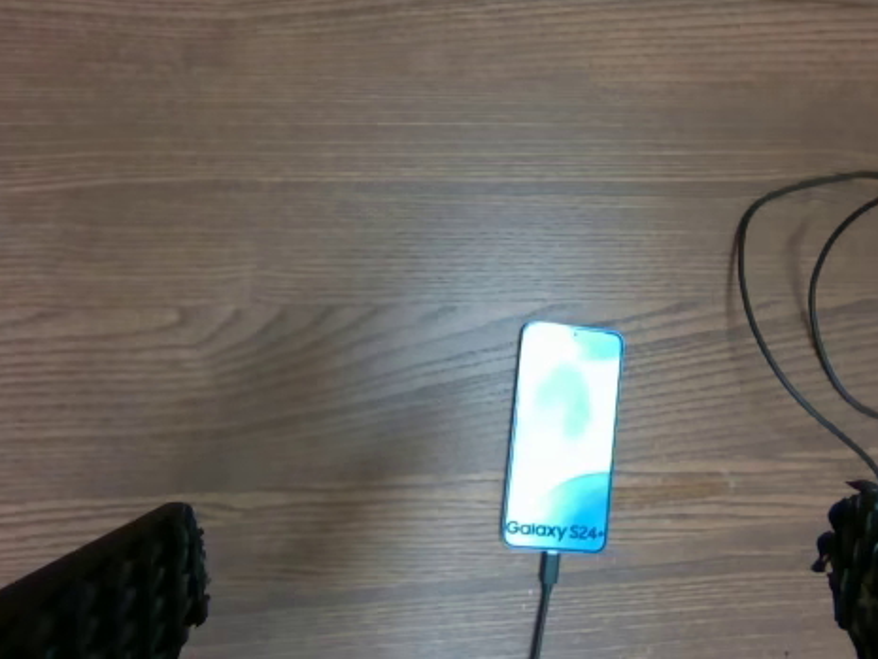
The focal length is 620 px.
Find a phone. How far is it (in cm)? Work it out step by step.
Pixel: (571, 355)
Endpoints: (552, 549), (572, 327)
Apparent size = sqrt((572 - 552)**2 + (549 - 327)**2) = 223 px
Actual size ~ 15.7 cm
Distance = focal length * actual size / apparent size = 620 * 15.7 / 223 = 43.7 cm
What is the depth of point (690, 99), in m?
0.493
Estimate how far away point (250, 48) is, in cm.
44.2
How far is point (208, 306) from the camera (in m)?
0.418
